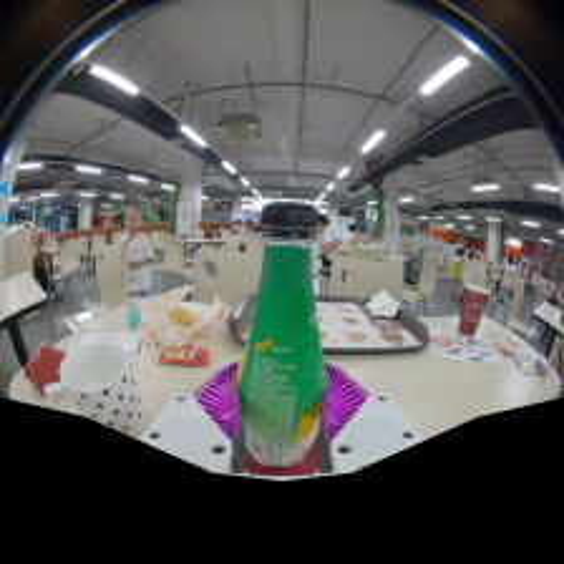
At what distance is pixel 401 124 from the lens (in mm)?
2736

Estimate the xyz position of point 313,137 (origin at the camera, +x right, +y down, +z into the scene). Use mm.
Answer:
(654, -3124, 4016)

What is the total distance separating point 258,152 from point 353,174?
3.03m

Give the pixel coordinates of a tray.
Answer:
(353,331)

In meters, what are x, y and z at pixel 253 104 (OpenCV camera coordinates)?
(-0.548, -3.182, 2.969)

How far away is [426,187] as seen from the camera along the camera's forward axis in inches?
195.89

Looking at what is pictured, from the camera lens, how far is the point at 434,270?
1752 mm

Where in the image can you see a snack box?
(185, 326)

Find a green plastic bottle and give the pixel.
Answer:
(285, 341)

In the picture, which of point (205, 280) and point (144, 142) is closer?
point (205, 280)

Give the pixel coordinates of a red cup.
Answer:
[472,308]

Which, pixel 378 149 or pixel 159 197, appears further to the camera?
pixel 159 197

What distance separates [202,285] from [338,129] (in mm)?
4322

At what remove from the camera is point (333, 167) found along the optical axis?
18.215 feet

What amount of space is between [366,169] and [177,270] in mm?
5528

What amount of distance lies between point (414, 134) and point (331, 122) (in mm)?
1670

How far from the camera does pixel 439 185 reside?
4510 millimetres

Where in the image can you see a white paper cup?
[104,378]

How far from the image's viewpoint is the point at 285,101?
2727 mm

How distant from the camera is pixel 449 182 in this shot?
4138 mm

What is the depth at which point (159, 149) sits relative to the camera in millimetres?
4206

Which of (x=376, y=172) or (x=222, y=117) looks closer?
(x=222, y=117)
